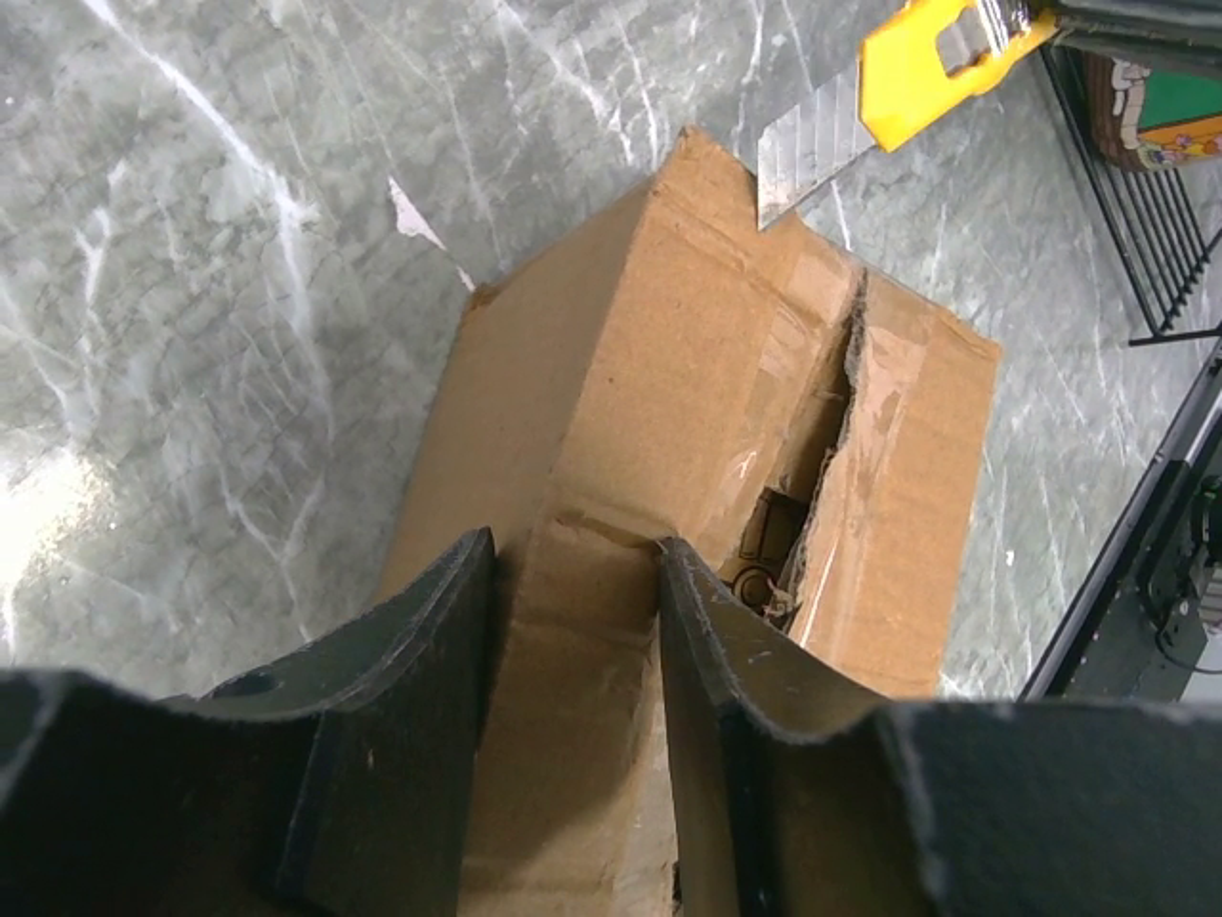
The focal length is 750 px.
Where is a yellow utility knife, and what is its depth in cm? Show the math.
Position in the image: (940, 52)
Edge pixels: (859, 48), (913, 134)
Size in the image = √((913 - 859)² + (134 - 48)²) = 102 px
True size ≈ 2.0 cm
Depth = focal length × true size / size in the image = 750 × 2.0 / 102 = 14.7 cm
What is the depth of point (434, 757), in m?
0.094
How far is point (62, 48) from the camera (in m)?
0.207
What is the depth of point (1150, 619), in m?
0.528
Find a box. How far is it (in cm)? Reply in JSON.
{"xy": [642, 390], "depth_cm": 14.3}
